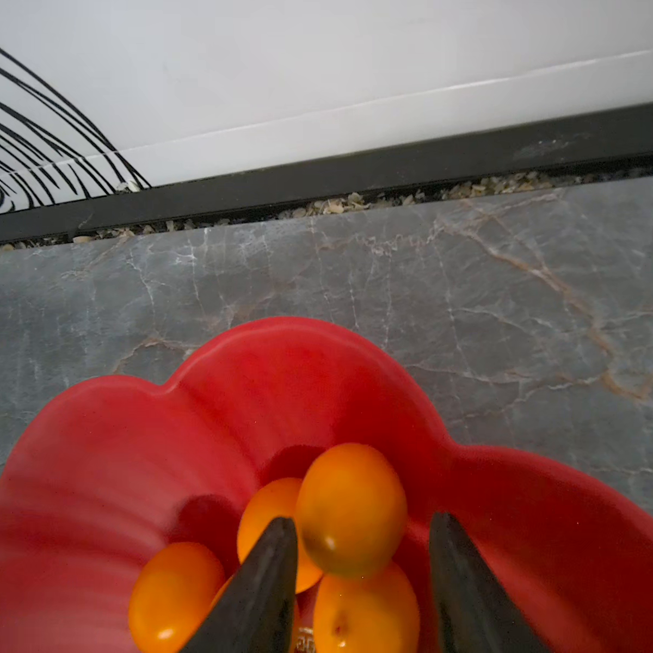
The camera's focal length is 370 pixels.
[request] To centre the fruit bowl at (104,452) in the frame, would a right or left pan of the camera help?
Options: right | left
[reply] left
[request] Which way should I slide the crop box to centre the fruit bowl at (104,452), left or right?
Options: right | left
[reply] left
